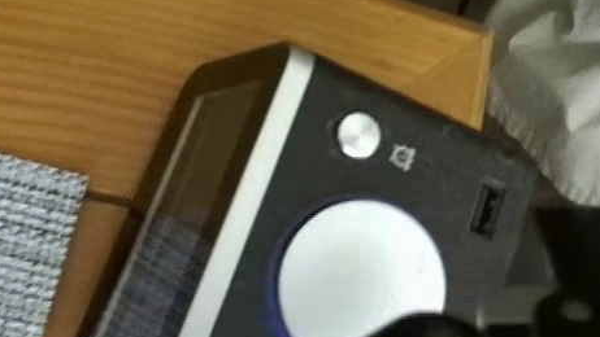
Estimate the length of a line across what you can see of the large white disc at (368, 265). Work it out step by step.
Real size: about 3.8 cm
Endpoints: (278, 304), (431, 238)
Size in the image = sqrt((431 - 278)^2 + (304 - 238)^2) = 167 px
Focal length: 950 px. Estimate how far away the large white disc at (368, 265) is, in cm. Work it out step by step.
Depth = focal length * real size / size in the image = 950 * 3.8 / 167 = 21.6 cm
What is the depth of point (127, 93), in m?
0.266
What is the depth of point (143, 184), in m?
0.257
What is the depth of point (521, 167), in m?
0.235
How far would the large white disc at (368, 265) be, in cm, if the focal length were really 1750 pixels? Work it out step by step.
Depth = focal length * real size / size in the image = 1750 * 3.8 / 167 = 39.8 cm
